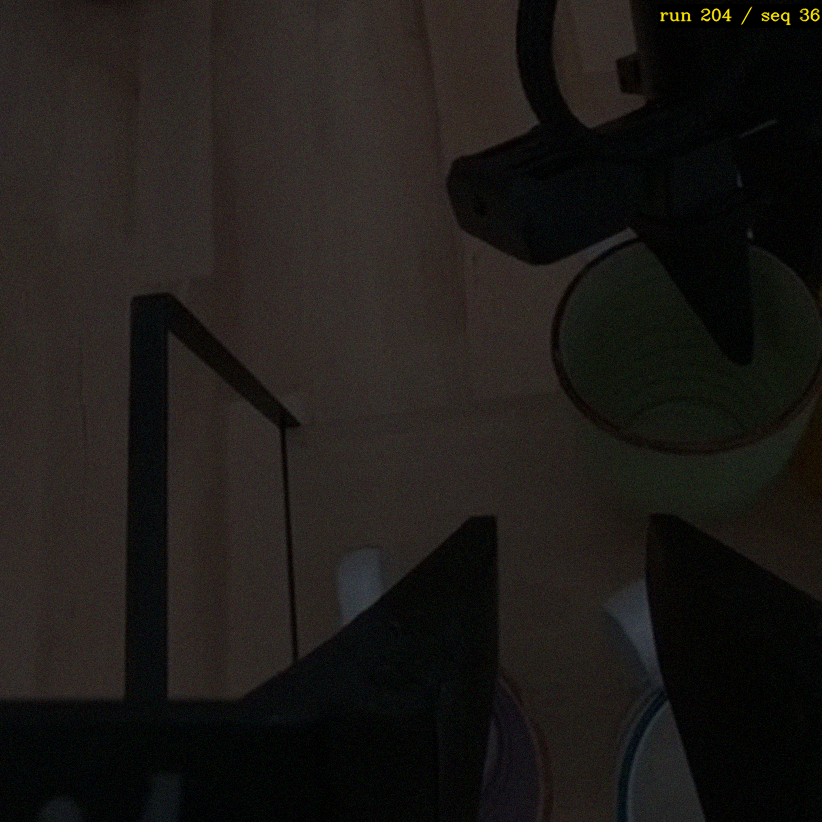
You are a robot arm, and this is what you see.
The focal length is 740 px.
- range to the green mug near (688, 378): 30.3 cm
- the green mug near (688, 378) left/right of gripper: right
